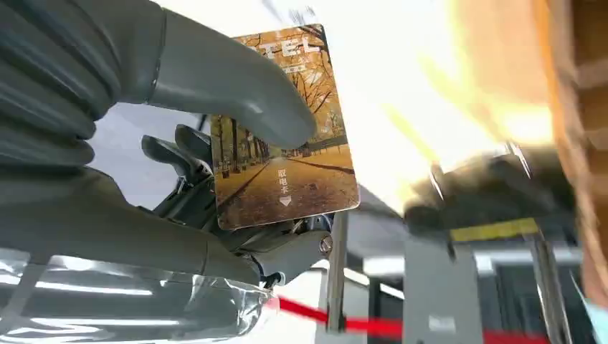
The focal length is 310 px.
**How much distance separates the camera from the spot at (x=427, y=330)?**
Roughly 85.1 centimetres.

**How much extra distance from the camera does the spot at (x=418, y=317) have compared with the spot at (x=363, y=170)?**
Roughly 53.5 centimetres.

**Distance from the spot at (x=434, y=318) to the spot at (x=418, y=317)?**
Roughly 4.4 centimetres.

